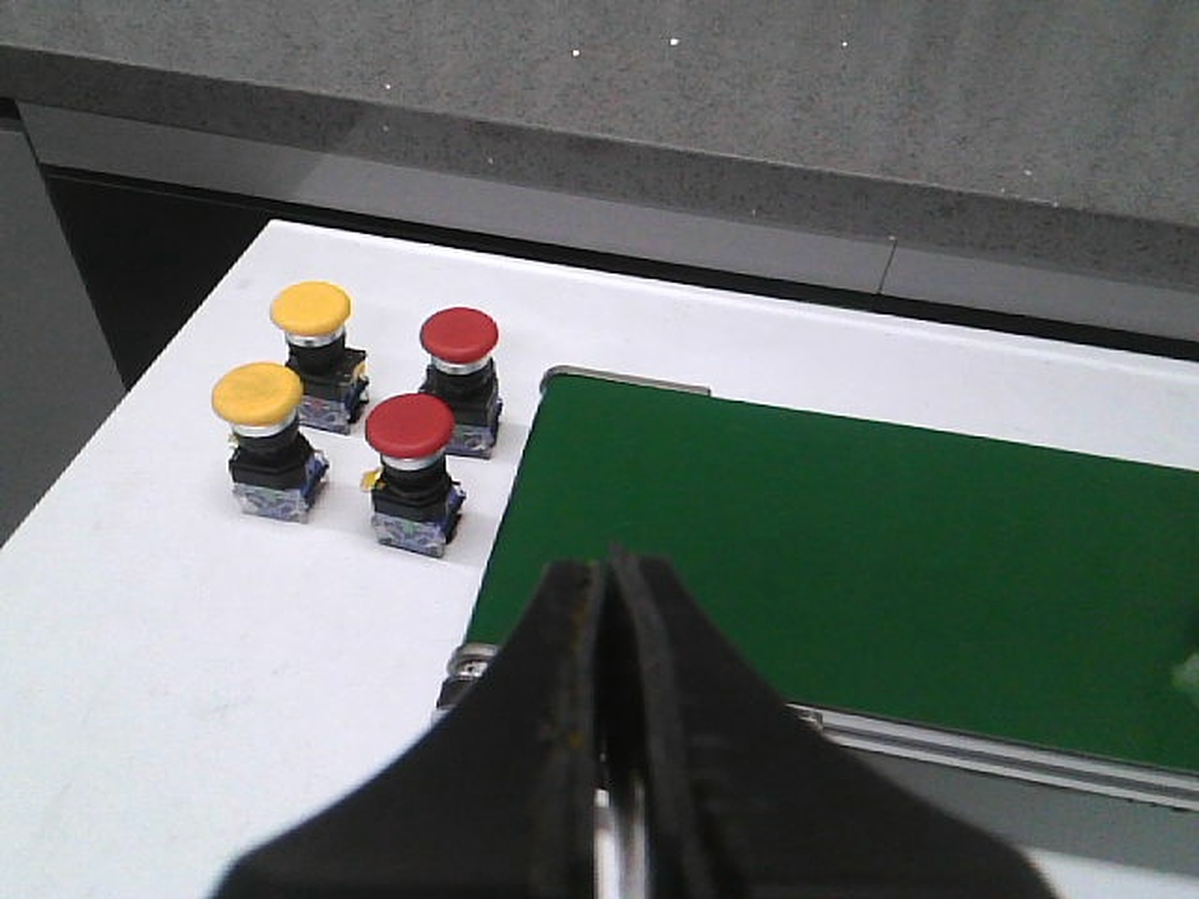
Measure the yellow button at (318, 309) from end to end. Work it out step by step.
Physical size: about 3.6 cm
Edge pixels: (272, 309), (349, 309)
Apparent size = 349 - 272 = 77 px
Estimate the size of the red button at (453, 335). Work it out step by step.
Physical size: about 3.7 cm
Edge pixels: (420, 335), (497, 335)
Apparent size = 497 - 420 = 77 px
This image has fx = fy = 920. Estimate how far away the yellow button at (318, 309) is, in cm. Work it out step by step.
Distance from the camera = focal length * physical size / apparent size = 920 * 3.6 / 77 = 43.0 cm
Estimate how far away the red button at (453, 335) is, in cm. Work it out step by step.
Distance from the camera = focal length * physical size / apparent size = 920 * 3.7 / 77 = 44.2 cm
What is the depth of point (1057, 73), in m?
0.663
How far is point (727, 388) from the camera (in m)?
0.543
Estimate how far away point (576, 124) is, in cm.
56.3
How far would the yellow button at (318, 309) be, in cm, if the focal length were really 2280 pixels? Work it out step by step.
Distance from the camera = focal length * physical size / apparent size = 2280 * 3.6 / 77 = 106.6 cm
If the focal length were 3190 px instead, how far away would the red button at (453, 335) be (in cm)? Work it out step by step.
Distance from the camera = focal length * physical size / apparent size = 3190 * 3.7 / 77 = 153.3 cm
